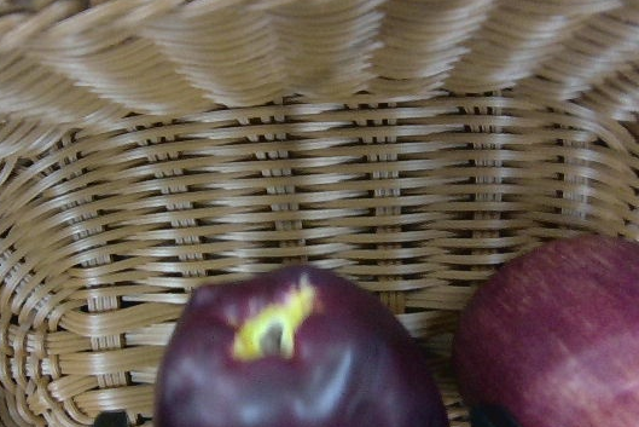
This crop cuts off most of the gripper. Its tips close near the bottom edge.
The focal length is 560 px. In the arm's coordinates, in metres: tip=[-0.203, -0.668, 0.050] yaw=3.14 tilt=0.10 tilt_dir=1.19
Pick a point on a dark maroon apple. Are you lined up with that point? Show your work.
Dark maroon apple: pixel (301, 413)
Where the gripper would land: (296, 421)
Offset right in the picture ≈ 0.000 m
Offset up in the picture ≈ 0.016 m
Picture right, in the arm's axes = (cos(yaw), sin(yaw)) = (cos(3.14), sin(3.14)) = (-1.000, 0.002)
Picture up, in the arm's axes = (-sin(yaw), cos(yaw)) = (-0.002, -1.000)
Move = offset right × picture right + offset up × picture up = 0.000 × (-1.000, 0.002) + 0.016 × (-0.002, -1.000) = (0.000, -0.016) m
New position = tip + move = (-0.203, -0.668) + (0.000, -0.016) = (-0.203, -0.684) m
Length of the move = √(0.000² + (-0.016)²) = 0.016 m
Lined up (within 0.02 m)? 0.016 < 0.02, so yes
